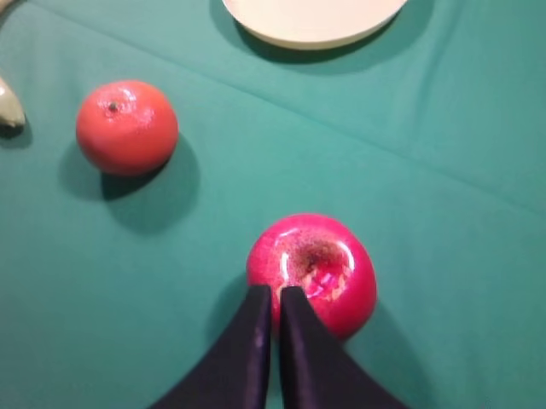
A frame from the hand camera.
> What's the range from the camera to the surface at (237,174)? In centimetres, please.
34
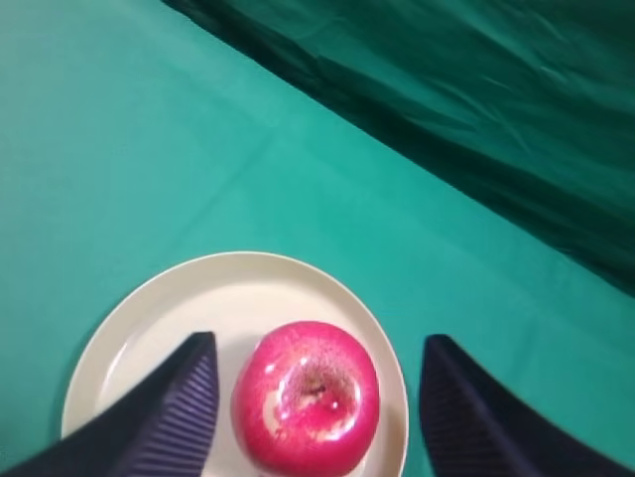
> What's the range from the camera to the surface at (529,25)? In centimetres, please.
29
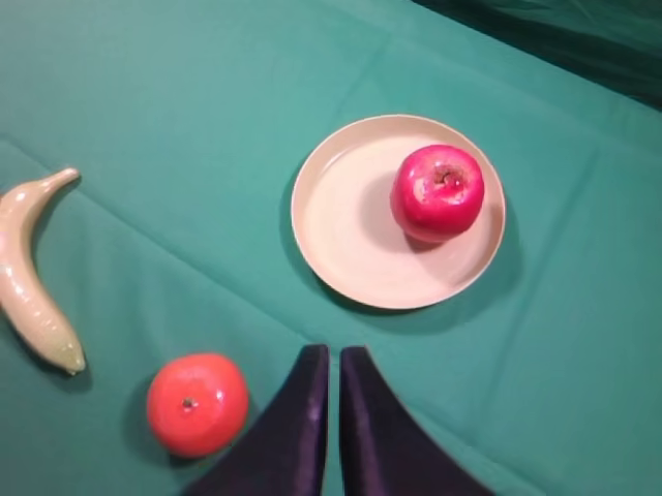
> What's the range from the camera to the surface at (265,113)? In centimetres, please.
51
